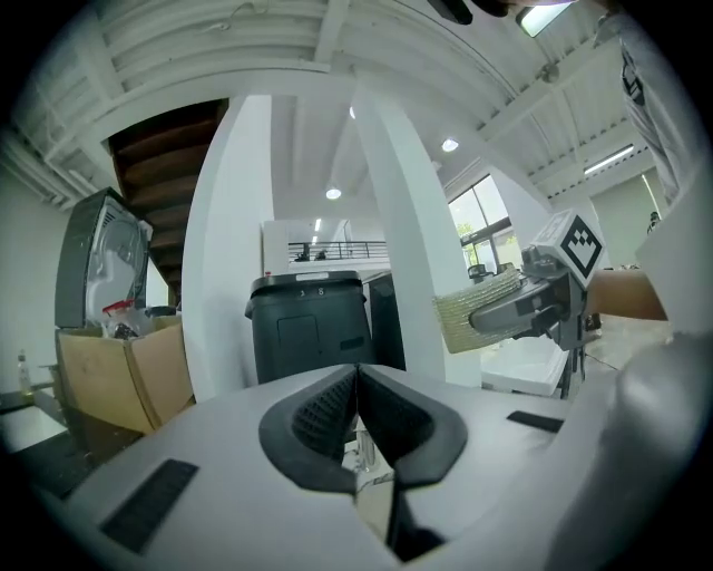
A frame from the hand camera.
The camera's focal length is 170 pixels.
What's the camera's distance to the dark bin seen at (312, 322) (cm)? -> The camera is separated from the dark bin seen at (312, 322) by 69.8 cm.
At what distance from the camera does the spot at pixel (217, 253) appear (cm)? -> From the lens, the spot at pixel (217, 253) is about 65.7 cm away.
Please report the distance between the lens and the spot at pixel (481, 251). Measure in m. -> The estimated depth of the spot at pixel (481, 251) from the camera is 4.763 m.
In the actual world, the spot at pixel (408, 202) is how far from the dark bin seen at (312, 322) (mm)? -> The actual distance between the spot at pixel (408, 202) and the dark bin seen at (312, 322) is close to 630 mm.
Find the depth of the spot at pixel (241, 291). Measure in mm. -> The estimated depth of the spot at pixel (241, 291) from the camera is 955 mm.
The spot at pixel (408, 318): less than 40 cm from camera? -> No
